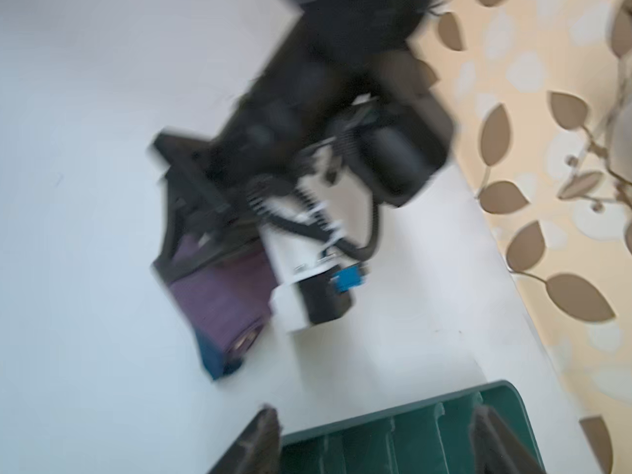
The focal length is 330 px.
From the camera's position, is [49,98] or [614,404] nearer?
[49,98]

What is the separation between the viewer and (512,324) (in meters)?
0.512

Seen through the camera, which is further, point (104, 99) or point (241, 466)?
point (104, 99)

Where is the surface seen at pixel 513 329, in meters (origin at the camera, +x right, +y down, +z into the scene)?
(0.333, 0.146, 0.506)

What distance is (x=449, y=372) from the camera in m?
0.399

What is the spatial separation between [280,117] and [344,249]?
8.6 cm

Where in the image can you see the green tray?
[402, 461]

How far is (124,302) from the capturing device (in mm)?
276

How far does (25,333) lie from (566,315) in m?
0.702

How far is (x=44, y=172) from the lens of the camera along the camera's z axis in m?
0.290

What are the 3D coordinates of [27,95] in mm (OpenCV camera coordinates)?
(-225, -106, 310)

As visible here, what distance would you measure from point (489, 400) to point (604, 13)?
59.0cm

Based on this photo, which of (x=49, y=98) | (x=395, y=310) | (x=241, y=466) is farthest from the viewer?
(x=395, y=310)

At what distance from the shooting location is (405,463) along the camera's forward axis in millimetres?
296

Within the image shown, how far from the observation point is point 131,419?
0.247m

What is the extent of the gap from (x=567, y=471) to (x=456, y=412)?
294mm

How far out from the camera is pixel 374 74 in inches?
7.41

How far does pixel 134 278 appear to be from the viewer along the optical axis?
286 millimetres
